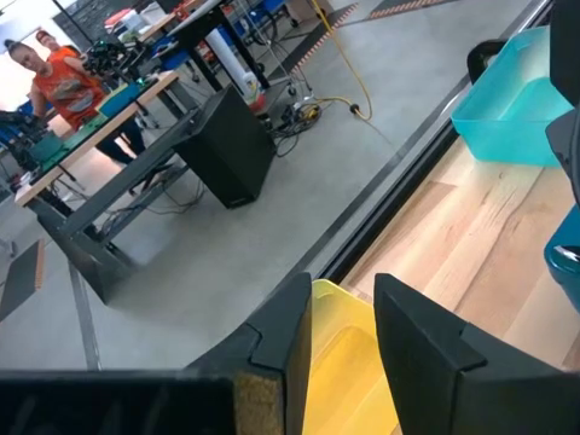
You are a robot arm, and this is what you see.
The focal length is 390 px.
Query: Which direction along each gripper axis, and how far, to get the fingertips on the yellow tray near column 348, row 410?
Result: right by 25 millimeters, down by 219 millimeters, forward by 170 millimeters
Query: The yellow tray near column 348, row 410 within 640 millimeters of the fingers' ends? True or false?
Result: true
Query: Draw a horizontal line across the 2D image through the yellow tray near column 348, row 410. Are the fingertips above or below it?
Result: above
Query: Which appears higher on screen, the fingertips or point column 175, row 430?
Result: the fingertips
